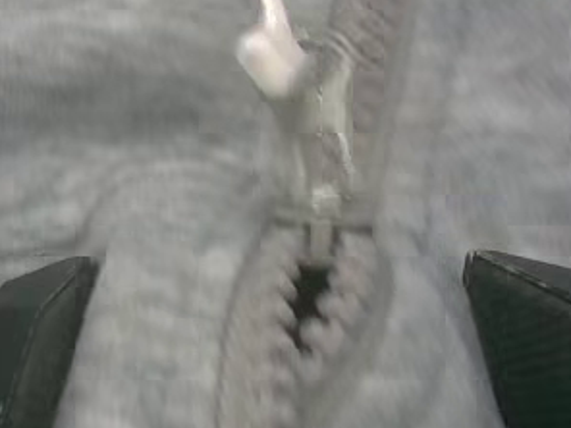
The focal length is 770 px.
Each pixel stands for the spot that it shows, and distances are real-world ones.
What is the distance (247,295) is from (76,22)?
5.2cm

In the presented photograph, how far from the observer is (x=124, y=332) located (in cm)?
8.6

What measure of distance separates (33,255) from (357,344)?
43 millimetres

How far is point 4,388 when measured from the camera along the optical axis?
0.224 feet

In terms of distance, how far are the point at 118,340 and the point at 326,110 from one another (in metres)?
0.044

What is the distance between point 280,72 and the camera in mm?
106

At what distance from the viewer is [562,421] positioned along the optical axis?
77 mm

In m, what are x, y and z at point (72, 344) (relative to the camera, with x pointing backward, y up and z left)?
(-0.084, -0.015, 0.024)

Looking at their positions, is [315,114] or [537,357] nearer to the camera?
[537,357]

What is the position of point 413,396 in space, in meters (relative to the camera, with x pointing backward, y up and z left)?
(-0.088, -0.021, -0.014)

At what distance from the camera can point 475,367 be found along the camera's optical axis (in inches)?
3.64

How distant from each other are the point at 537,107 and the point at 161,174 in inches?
2.13

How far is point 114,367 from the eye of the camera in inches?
3.25

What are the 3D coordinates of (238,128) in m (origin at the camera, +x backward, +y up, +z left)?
(-0.108, 0.012, 0.007)

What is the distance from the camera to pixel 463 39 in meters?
0.116

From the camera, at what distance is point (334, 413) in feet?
0.273

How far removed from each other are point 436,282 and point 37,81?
6.2cm

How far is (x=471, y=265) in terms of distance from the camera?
0.099 metres

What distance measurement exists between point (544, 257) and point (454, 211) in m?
0.013
